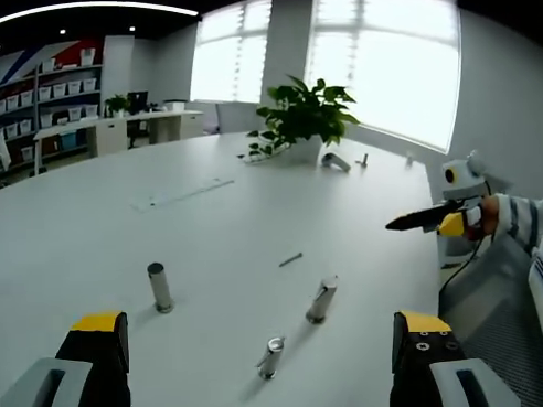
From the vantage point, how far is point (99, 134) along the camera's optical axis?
2073 millimetres

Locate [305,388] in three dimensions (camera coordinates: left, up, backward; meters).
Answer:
(-0.037, -0.184, -0.177)

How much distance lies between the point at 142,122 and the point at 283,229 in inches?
163.66

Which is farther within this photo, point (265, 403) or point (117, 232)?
point (117, 232)

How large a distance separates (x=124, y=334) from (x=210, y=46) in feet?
14.67

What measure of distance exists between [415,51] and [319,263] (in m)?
2.62

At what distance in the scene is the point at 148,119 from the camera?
137.34 inches

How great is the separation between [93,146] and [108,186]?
2.62 m

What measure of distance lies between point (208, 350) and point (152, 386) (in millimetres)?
75

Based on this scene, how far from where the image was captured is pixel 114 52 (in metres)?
3.42

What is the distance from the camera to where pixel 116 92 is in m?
3.87

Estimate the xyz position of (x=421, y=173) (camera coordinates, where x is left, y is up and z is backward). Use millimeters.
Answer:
(-951, 197, -1253)

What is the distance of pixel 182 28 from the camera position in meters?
3.60

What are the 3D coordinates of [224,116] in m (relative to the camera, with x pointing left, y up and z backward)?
(0.294, 0.564, -1.405)

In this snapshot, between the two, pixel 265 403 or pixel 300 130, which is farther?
pixel 300 130

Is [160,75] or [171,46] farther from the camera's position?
[160,75]

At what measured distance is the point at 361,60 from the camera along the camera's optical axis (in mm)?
2107

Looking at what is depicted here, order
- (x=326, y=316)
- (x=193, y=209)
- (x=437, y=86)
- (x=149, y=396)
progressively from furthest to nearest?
(x=437, y=86) → (x=193, y=209) → (x=326, y=316) → (x=149, y=396)

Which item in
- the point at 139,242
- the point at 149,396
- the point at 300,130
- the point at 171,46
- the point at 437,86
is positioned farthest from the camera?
the point at 171,46

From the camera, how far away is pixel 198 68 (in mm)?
3680

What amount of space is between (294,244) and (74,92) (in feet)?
17.23

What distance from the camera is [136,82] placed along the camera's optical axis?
13.775ft

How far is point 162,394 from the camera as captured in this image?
0.15 metres
